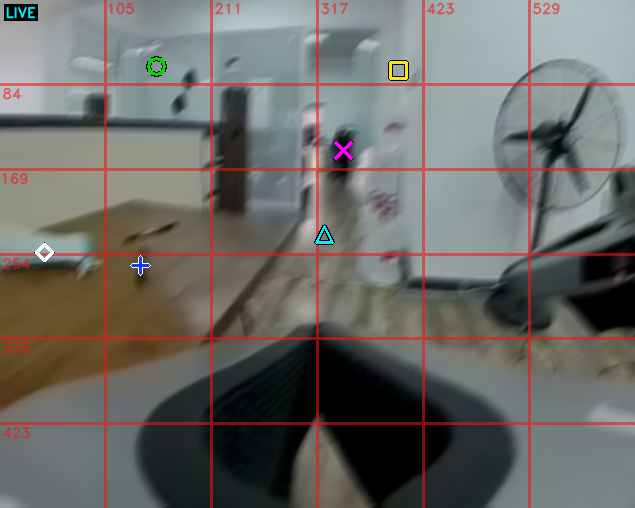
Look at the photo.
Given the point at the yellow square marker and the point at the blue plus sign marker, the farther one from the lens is the point at the yellow square marker.
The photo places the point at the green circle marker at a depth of 3.63 meters.
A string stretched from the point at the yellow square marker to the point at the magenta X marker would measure 1.48 meters.
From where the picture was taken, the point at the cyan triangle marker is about 3.08 meters away.
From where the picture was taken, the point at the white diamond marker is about 0.47 meters away.
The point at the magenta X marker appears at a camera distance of 4.30 meters.
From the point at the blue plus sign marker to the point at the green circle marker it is 4.58 meters.
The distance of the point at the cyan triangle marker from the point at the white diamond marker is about 2.69 meters.
